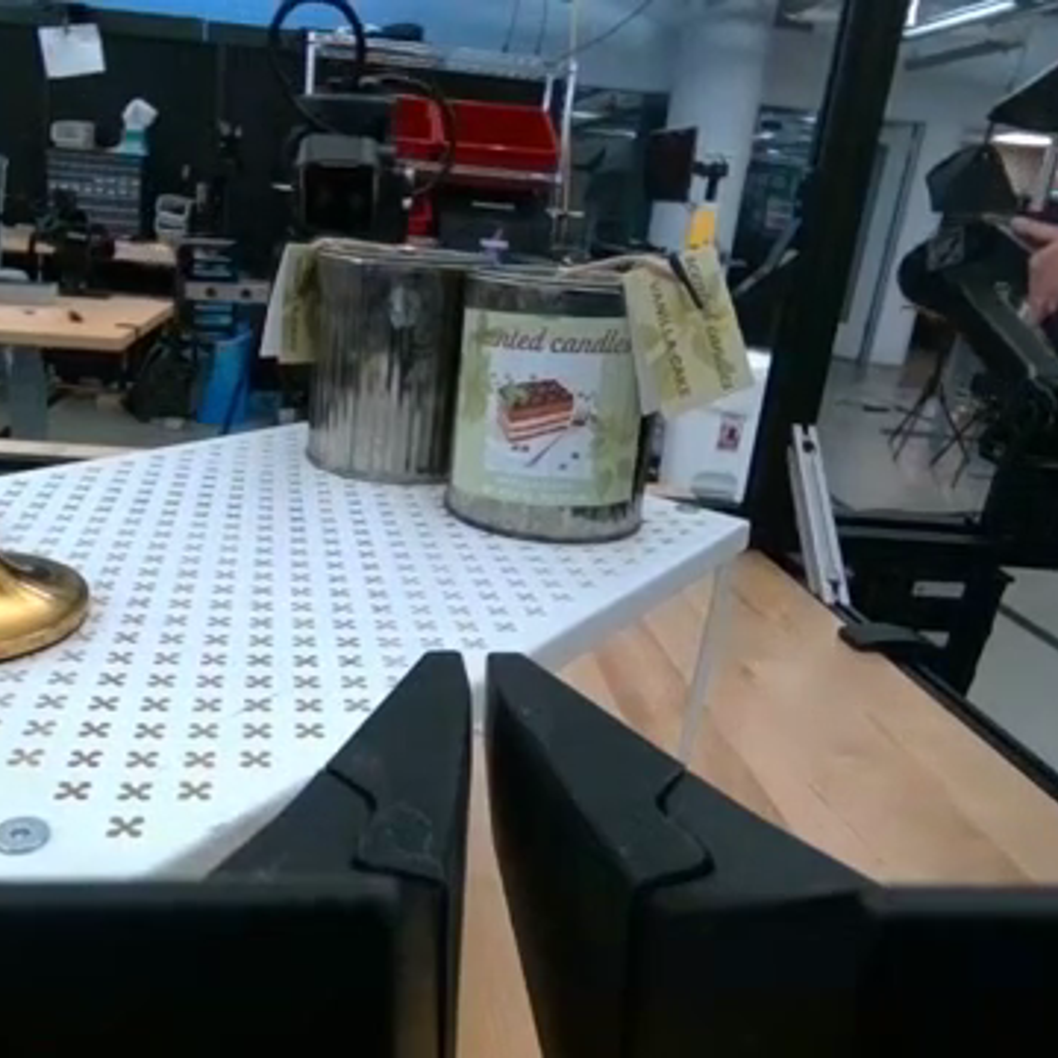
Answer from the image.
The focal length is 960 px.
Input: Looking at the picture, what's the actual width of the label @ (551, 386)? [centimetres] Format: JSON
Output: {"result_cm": 6.2}
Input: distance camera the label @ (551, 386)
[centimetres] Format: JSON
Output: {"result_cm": 32.2}
